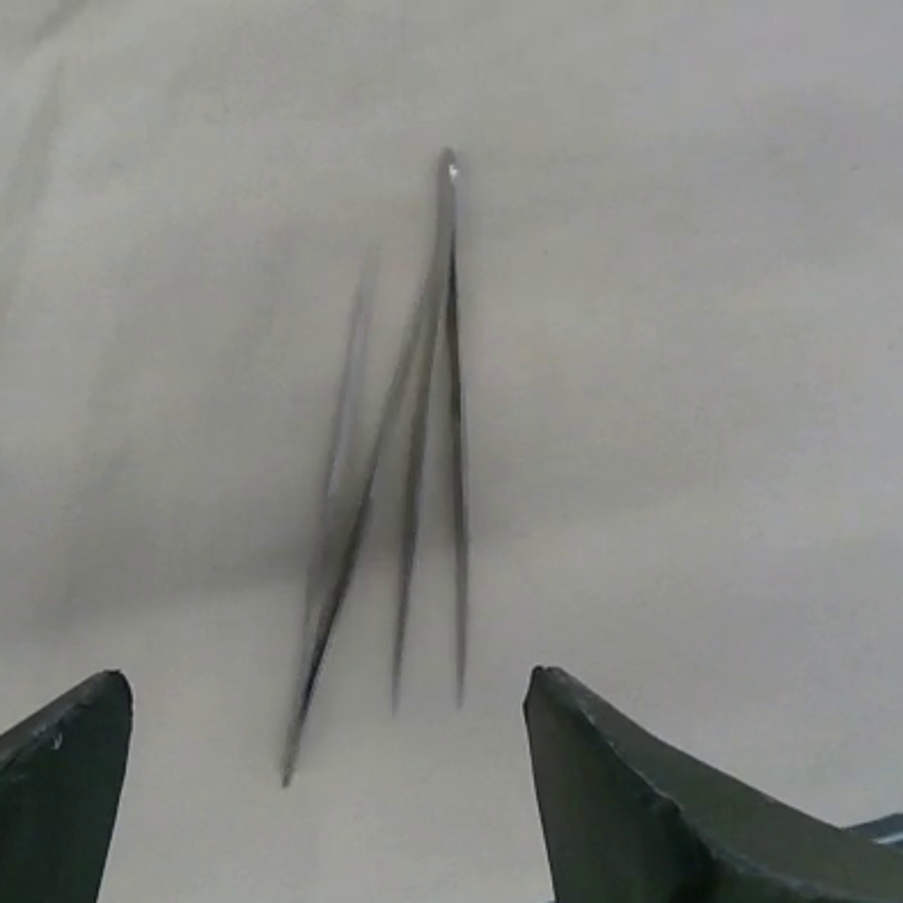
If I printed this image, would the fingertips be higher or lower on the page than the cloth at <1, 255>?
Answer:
In the image, the fingertips appear lower than the cloth at <1, 255>.
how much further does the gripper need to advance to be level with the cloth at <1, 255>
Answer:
7.6 centimetres along the approach axis.
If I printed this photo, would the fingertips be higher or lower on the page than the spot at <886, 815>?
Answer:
The fingertips are higher in the photo.
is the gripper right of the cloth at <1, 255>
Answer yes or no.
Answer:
Yes
